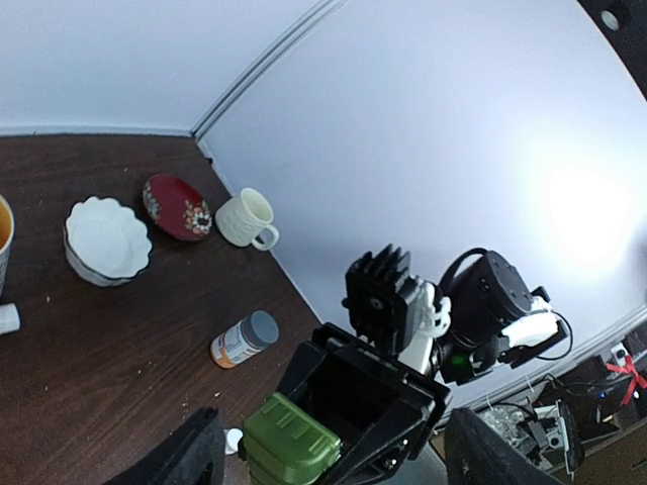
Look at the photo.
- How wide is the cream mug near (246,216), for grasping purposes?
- Around 4.7 in across.
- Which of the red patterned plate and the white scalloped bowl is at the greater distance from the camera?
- The red patterned plate is the more distant one.
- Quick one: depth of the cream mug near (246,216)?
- Looks like 25.8 in.
